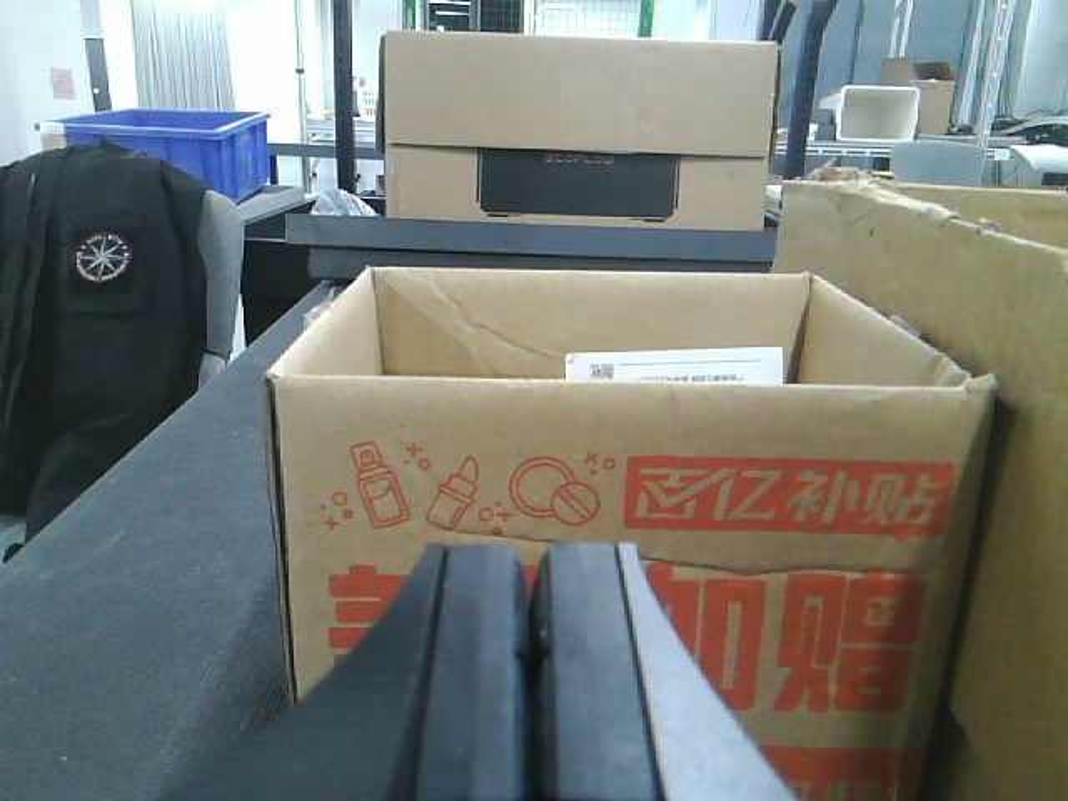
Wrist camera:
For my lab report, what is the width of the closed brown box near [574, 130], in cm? Roughly 20.6 centimeters.
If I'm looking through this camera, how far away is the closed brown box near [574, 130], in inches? 37.8 inches, roughly.
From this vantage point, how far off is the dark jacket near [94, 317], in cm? Its depth is about 114.2 centimeters.
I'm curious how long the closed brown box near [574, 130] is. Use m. Maybe 0.460 meters.
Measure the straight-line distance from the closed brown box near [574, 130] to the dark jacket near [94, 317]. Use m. I'd say 0.705 meters.
